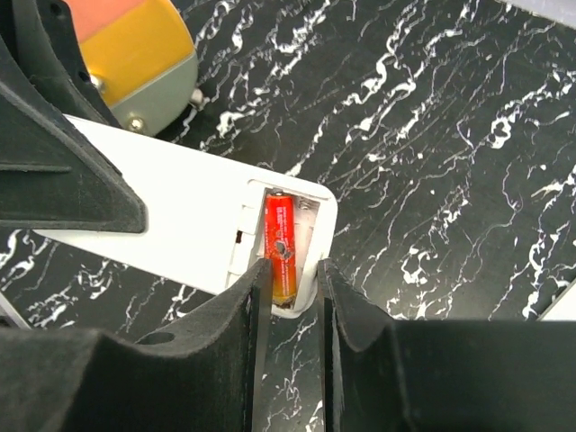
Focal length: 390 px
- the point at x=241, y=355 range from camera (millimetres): 108
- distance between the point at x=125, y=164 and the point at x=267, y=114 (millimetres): 390
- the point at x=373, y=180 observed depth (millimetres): 461
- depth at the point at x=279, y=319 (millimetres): 431
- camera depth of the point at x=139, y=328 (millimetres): 467
